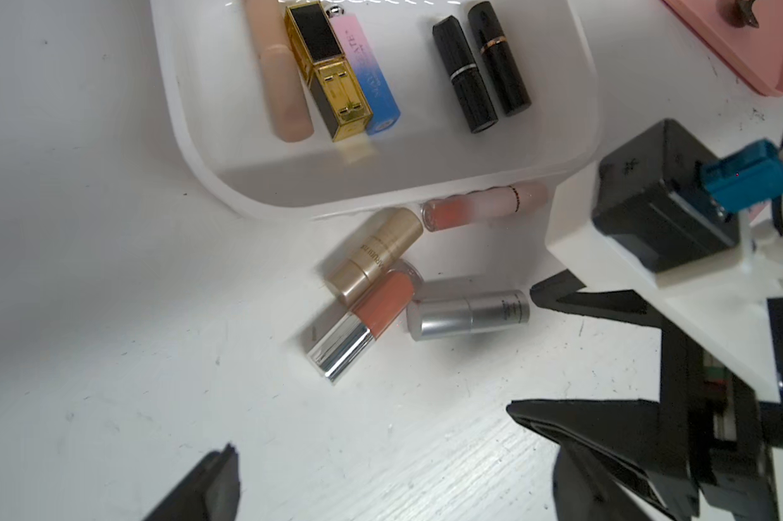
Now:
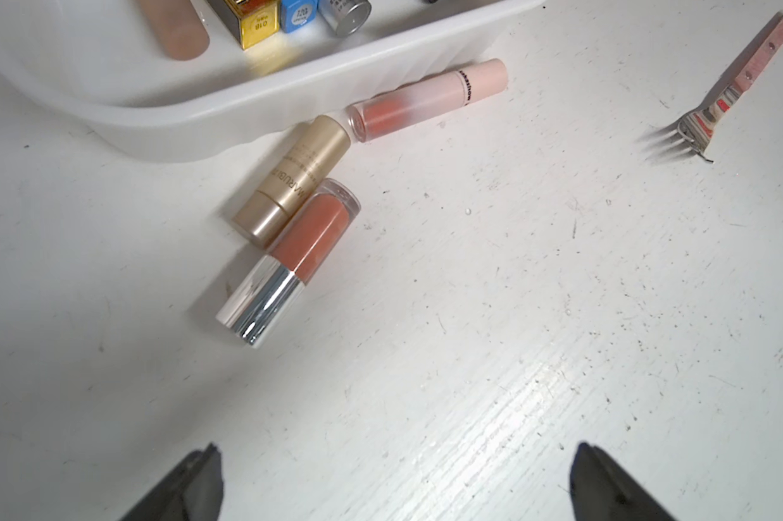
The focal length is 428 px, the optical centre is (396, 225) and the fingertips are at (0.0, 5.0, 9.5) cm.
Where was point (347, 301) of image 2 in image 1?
[400, 356]
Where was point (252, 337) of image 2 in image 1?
[333, 377]
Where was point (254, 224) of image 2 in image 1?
[344, 286]
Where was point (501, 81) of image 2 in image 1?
[542, 198]
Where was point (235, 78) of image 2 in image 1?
[333, 162]
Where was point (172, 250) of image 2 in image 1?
[279, 292]
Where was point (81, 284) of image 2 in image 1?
[210, 309]
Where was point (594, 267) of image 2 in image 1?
[592, 363]
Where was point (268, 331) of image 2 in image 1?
[346, 374]
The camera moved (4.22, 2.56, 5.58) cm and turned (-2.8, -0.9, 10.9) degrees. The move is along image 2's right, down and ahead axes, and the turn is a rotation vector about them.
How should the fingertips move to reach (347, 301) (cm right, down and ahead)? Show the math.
Match in image 1: (400, 356)
Lens distortion: small
Corrected for the turn = (400, 356) rotated by (2.8, 0.9, -10.9) degrees = (429, 330)
Disparity in x = 429 − 347 = 82 px
Pixels from centre = 429 − 396 = 33 px
Depth = (focal length × move right − pixels from centre × move ahead) ÷ disparity = (428 × 4.22 − 33 × 5.58) ÷ 82 = (1806.16 − 184.14) ÷ 82 = 1622.02 ÷ 82 = 19.8 cm
Right of the camera ≈ -2.3 cm
Down from the camera ≈ 3.3 cm
Offset = (right, down, depth) − fingertips = (-2.3, 3.3, 19.8) − (0.0, 5.0, 9.5) = (-2.3, -1.7, 10.3) cm
If I closed now, would that point be between the fingertips? no
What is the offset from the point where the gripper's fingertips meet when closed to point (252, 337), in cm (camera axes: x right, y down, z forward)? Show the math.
Match in image 1: (333, 377)
Lens distortion: small
Corrected for the turn = (333, 377) rotated by (2.8, 0.9, -10.9) degrees = (368, 362)
Disparity in x = 368 − 252 = 116 px
Pixels from centre = 368 − 396 = -28 px
Depth = (focal length × move right − pixels from centre × move ahead) ÷ disparity = (428 × 4.22 − (-28) × 5.58) ÷ 116 = (1806.16 − (-156.24)) ÷ 116 = 1962.4 ÷ 116 = 16.9 cm
Right of the camera ≈ -5.7 cm
Down from the camera ≈ 4.2 cm
Offset = (right, down, depth) − fingertips = (-5.7, 4.2, 16.9) − (0.0, 5.0, 9.5) = (-5.7, -0.8, 7.4) cm
If I closed now, would that point be between the fingertips? no
